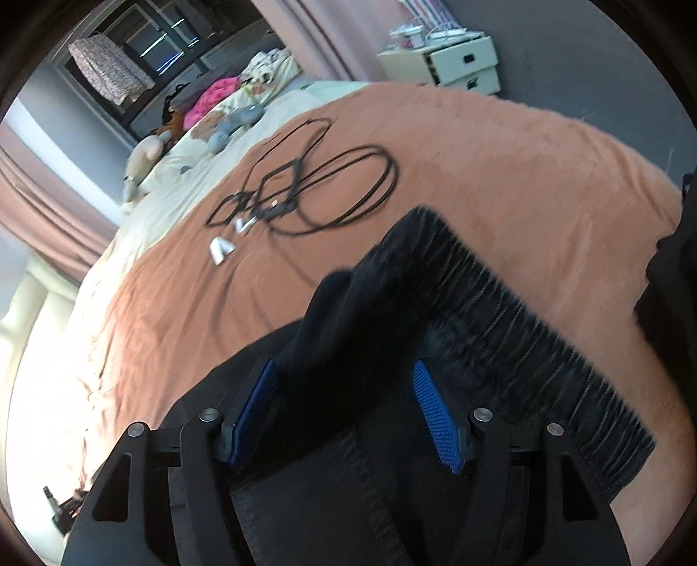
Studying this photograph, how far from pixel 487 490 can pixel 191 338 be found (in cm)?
32.9

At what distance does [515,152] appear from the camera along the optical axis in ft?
0.656

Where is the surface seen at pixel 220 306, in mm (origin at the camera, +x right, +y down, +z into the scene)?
(-142, 18, 291)

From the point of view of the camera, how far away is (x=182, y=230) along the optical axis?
49.1 cm

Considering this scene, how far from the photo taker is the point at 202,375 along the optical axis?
25.5 cm

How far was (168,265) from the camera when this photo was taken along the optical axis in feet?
1.429

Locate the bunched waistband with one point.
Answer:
(514, 304)

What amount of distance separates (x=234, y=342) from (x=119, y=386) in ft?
1.069

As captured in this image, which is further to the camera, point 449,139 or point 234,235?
point 234,235

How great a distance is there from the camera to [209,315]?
293mm

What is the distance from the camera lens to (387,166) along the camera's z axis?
0.273m

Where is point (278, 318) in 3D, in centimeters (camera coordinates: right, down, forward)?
(-6.0, 2.5, 24.4)

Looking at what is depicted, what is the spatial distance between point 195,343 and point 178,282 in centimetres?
14.7

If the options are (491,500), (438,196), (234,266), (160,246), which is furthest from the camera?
(160,246)

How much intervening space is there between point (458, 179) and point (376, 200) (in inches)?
3.23

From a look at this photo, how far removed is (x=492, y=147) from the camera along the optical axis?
0.216m

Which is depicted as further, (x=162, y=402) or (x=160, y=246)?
(x=160, y=246)

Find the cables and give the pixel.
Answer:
(348, 191)

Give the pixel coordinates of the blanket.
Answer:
(65, 392)

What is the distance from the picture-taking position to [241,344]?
0.250 m
